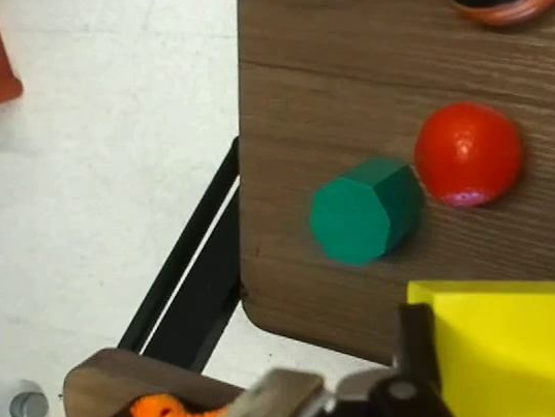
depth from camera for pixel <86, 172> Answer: 55.4 in.
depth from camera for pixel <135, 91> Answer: 51.3 in.
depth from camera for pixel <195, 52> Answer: 48.2 in.
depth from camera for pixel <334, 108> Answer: 13.8 in.
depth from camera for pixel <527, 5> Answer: 10.7 in.
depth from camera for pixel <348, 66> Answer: 13.4 in.
